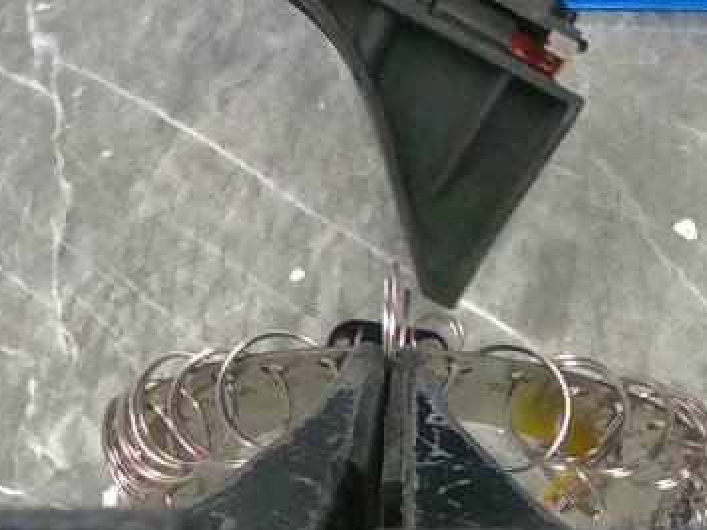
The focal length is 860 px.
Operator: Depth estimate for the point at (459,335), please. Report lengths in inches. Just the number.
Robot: 13
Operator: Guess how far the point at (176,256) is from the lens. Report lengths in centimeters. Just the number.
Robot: 38
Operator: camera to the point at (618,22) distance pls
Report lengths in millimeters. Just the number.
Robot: 409
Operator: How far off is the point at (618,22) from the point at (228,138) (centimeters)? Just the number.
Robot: 20
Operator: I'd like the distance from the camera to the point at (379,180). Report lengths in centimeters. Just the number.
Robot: 38
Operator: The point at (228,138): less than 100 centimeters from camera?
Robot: Yes.
